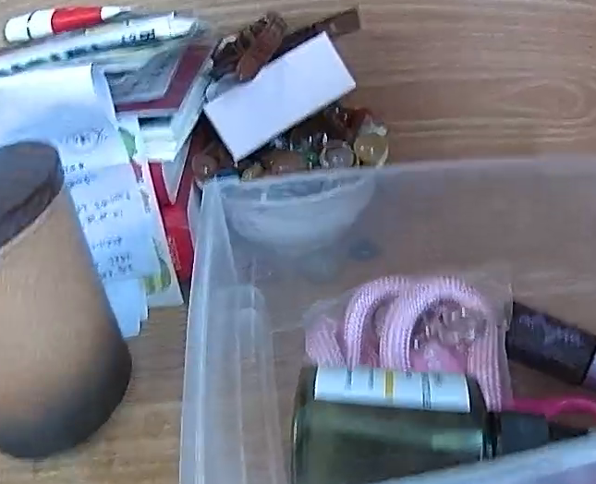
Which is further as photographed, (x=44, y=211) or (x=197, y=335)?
(x=44, y=211)

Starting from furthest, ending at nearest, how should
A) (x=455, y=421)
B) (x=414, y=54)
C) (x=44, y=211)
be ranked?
1. (x=414, y=54)
2. (x=44, y=211)
3. (x=455, y=421)

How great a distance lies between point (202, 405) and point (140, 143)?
0.487ft

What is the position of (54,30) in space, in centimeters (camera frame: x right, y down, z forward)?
(-15.4, -13.2, 30.8)

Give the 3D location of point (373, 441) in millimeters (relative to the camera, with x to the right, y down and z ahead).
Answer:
(19, 51, 139)

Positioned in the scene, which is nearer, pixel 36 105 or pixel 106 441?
pixel 36 105

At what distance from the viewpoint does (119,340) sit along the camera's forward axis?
0.255 metres

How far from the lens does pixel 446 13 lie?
12.95 inches

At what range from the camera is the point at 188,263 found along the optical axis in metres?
0.301

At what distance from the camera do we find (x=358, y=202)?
0.852ft

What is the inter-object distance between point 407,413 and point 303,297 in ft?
0.498

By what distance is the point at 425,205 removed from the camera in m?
0.261

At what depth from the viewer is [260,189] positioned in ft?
0.818

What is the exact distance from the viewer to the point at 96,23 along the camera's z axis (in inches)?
11.98

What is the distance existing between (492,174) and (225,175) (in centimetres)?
13.4

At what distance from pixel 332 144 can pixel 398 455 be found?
0.197m

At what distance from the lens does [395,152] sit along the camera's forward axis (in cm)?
37.8

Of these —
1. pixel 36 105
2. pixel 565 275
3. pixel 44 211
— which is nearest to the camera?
pixel 44 211

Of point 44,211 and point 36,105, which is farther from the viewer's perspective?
point 36,105

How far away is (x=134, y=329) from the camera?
11.58 inches

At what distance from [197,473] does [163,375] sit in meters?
0.143

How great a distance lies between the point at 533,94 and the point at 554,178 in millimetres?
131

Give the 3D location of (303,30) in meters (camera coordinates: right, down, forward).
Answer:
(-0.002, -0.111, 0.286)
